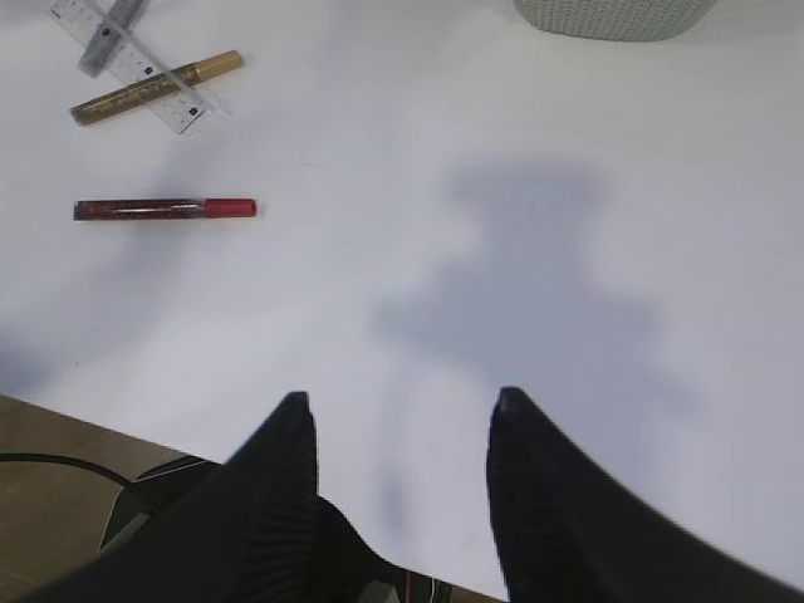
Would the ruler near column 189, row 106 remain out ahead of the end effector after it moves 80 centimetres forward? nope
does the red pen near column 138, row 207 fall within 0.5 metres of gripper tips yep
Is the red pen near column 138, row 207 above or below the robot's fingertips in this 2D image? In the 2D image, the red pen near column 138, row 207 is above the robot's fingertips.
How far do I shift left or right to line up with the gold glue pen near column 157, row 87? 16.9 centimetres to the left to line up with the gold glue pen near column 157, row 87.
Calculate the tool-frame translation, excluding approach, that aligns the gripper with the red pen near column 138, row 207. The sideways and vertical offset from the gripper's axis to the red pen near column 138, row 207 is 17.6 centimetres to the left and 6.2 centimetres down.
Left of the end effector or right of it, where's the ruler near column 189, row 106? Easy: left.
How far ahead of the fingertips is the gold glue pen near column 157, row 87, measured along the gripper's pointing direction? 37.6 centimetres more.
